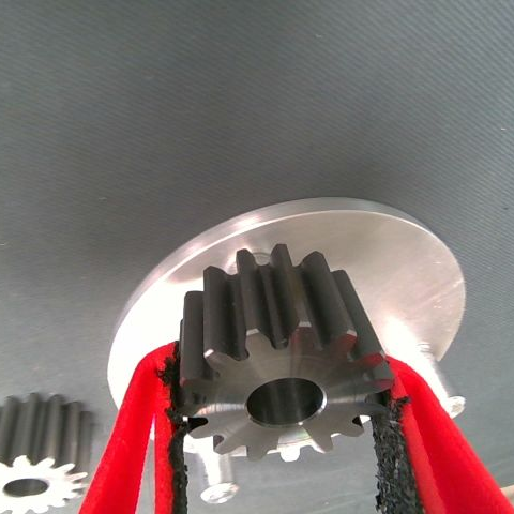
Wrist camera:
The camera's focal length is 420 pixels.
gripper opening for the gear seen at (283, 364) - 37 millimeters
